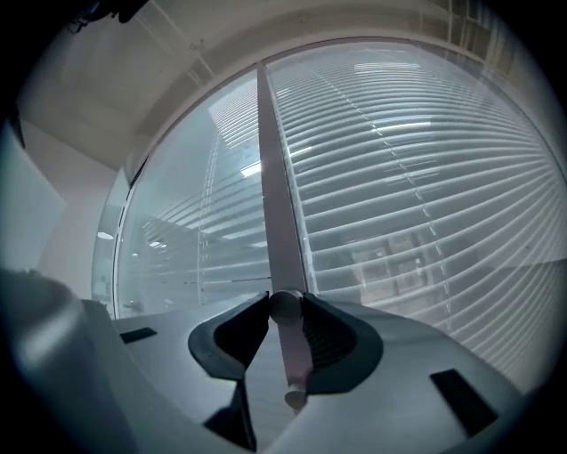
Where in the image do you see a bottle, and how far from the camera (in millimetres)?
Not in frame.
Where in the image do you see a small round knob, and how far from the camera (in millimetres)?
[286, 305], 106 mm
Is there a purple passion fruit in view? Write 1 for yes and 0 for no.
0
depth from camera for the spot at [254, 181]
~190 mm.
